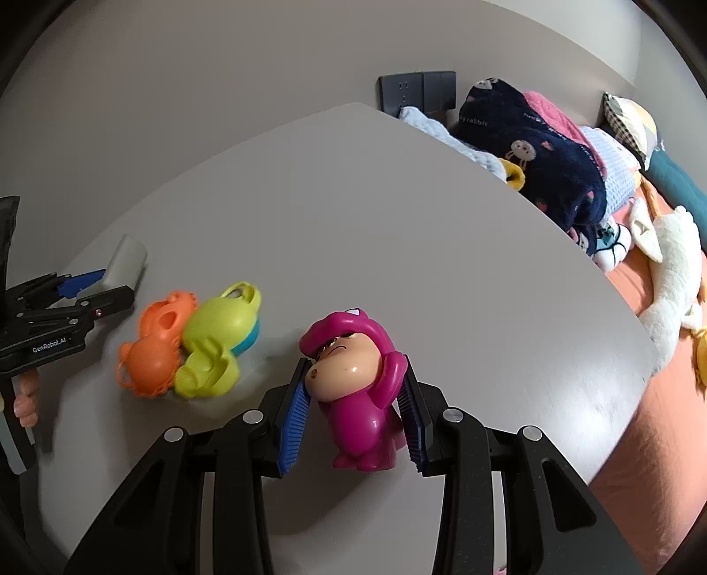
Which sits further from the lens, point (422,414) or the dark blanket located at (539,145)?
It would be the dark blanket located at (539,145).
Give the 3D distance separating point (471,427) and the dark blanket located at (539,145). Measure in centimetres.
It comes to 41.8 centimetres.
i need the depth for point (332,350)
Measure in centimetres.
Approximately 9.7 centimetres.
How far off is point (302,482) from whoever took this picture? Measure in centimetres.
Approximately 11.3 centimetres.
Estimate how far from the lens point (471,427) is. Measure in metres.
The camera is 0.067 metres from point (471,427).
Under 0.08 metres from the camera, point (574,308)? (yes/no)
no
